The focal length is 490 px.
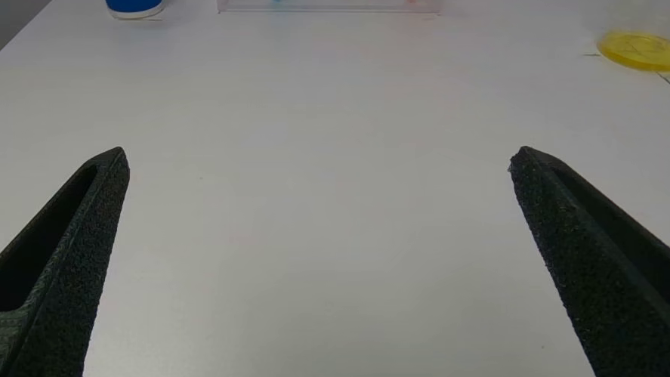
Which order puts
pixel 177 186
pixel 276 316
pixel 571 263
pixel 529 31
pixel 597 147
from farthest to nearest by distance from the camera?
pixel 529 31 → pixel 597 147 → pixel 177 186 → pixel 276 316 → pixel 571 263

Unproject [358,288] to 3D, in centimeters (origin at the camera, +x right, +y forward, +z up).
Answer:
(1.1, 26.0, -5.3)

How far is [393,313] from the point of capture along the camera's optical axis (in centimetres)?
25.1

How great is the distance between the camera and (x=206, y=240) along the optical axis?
0.906 feet

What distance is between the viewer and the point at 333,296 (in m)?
0.256

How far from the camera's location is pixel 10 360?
0.063 metres

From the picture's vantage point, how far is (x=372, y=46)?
0.471m

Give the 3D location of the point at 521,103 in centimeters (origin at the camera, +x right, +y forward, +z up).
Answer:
(14.8, 40.6, 6.8)

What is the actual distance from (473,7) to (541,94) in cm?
18.4

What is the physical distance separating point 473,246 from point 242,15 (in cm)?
35.9

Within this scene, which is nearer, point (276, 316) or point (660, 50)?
point (276, 316)

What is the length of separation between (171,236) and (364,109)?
18.5 centimetres

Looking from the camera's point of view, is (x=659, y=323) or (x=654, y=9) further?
(x=654, y=9)

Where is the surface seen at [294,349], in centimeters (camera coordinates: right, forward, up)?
(-2.0, 23.2, -7.6)

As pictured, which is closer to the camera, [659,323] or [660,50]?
[659,323]

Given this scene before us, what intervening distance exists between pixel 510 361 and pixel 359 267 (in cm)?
8.4

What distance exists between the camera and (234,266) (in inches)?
10.40

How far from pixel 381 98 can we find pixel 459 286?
18.5 centimetres

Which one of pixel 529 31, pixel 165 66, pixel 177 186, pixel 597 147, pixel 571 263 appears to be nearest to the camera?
pixel 571 263

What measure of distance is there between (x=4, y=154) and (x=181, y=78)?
0.151 metres

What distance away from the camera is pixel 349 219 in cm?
29.7

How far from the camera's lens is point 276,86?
0.406 m

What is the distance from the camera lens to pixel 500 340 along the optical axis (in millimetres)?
245
